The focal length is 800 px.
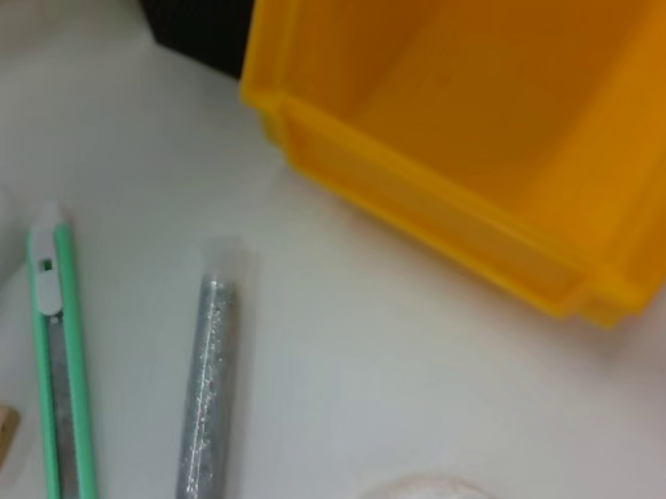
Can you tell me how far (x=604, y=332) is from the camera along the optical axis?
0.943 feet

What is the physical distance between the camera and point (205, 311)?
0.287 meters

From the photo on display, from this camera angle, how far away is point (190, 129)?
0.330m

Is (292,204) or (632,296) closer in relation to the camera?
(632,296)

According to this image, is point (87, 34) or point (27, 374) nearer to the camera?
point (27, 374)

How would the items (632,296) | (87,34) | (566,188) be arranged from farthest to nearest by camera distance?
(87,34) > (566,188) > (632,296)

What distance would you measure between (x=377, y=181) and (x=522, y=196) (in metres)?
0.076

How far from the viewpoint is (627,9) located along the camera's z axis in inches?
13.60

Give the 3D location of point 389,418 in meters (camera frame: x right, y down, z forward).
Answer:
(0.019, 0.058, 0.275)

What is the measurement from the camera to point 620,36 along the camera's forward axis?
1.115 feet

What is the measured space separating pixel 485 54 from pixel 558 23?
0.114 ft

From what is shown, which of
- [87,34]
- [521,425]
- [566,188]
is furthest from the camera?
[87,34]

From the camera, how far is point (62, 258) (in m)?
0.300

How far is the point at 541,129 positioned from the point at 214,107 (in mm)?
134

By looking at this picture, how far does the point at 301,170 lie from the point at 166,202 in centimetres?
6.6

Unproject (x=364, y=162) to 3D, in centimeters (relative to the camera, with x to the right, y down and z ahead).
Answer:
(1.0, -2.8, 25.4)

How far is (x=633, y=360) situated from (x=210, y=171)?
0.173m

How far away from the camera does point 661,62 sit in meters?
0.333

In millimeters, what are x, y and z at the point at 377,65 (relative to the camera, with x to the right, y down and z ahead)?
(18, -75, 326)

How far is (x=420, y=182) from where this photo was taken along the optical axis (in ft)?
0.802

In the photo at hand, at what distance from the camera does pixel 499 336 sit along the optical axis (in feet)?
0.943

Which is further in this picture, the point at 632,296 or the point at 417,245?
the point at 417,245

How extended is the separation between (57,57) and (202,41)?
0.238 feet
